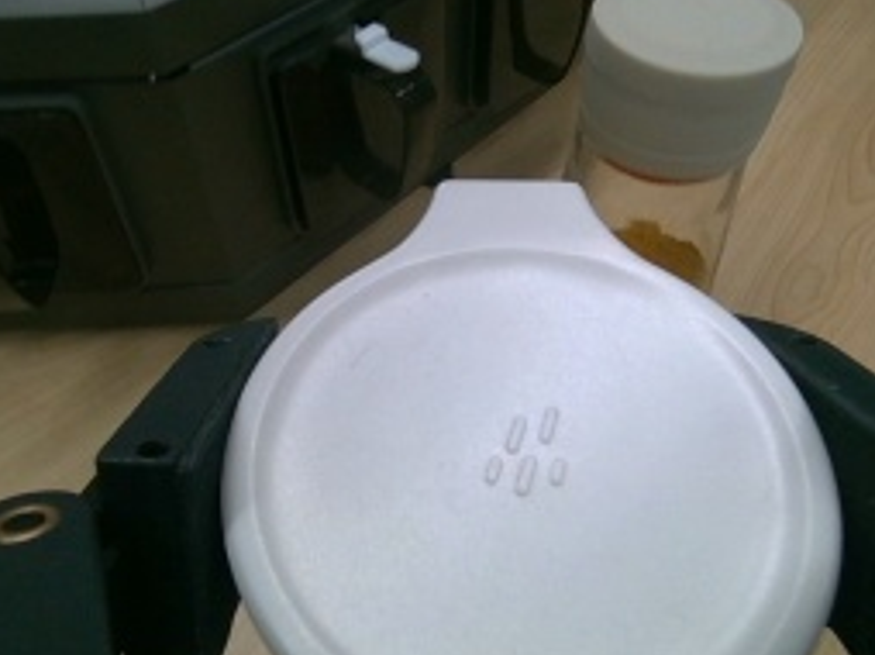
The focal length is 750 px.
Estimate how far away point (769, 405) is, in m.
0.081
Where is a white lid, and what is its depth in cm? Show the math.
Location: (528, 487)
Endpoints: (229, 460), (825, 460)
Size in the image = 825 − 229 = 596 px
Actual size ≈ 6.3 cm
Distance from the camera = focal length × actual size ÷ size in the image = 750 × 6.3 ÷ 596 = 7.9 cm
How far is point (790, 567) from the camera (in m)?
0.071
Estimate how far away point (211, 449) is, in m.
0.077
